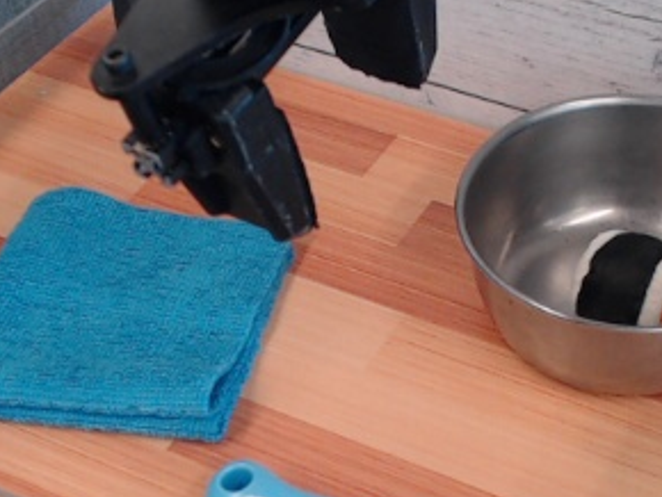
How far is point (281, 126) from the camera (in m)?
0.290
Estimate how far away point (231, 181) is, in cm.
31.2
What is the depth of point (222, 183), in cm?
31.5
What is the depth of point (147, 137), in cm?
27.6
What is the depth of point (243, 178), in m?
0.289
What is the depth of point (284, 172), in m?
0.296
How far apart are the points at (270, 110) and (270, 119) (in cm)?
0.2
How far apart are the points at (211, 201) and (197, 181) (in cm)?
0.8
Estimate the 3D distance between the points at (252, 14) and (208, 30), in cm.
0.9
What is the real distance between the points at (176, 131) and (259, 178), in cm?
2.1
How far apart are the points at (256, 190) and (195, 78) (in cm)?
2.9
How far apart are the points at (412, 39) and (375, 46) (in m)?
0.013
